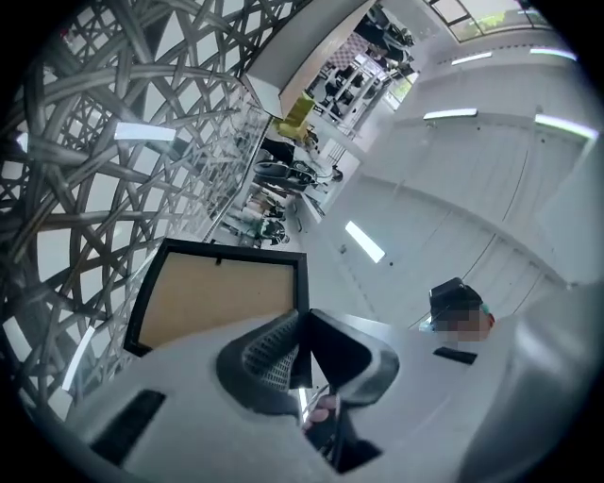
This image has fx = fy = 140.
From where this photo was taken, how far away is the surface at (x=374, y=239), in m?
Approximately 2.625 metres.
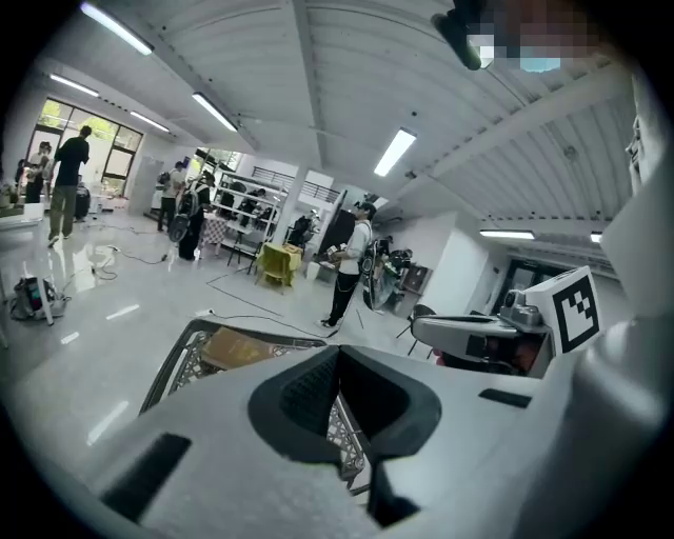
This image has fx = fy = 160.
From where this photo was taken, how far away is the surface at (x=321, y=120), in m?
Approximately 1.984 metres.
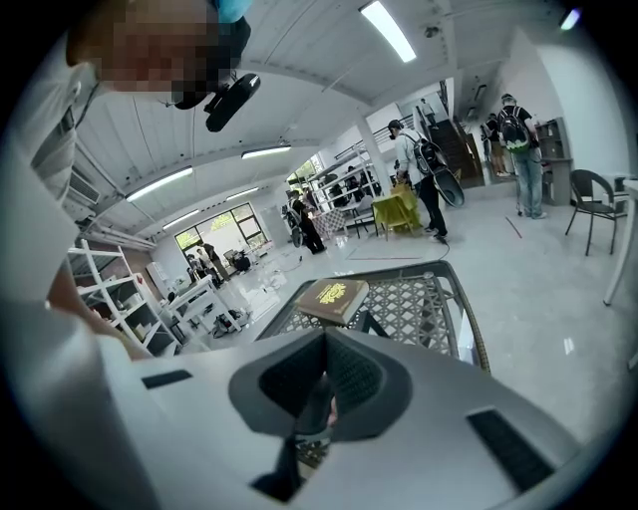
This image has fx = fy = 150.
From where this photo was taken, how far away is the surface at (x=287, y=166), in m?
Approximately 4.686 metres.
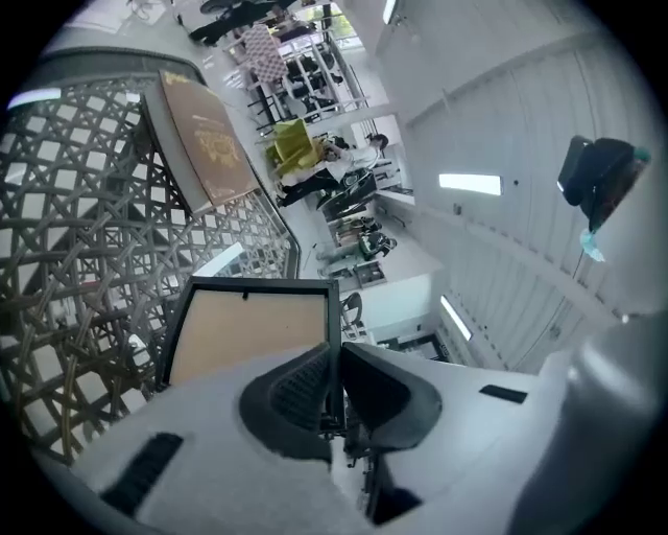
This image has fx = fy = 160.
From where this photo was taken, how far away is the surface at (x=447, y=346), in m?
Approximately 3.437 metres.
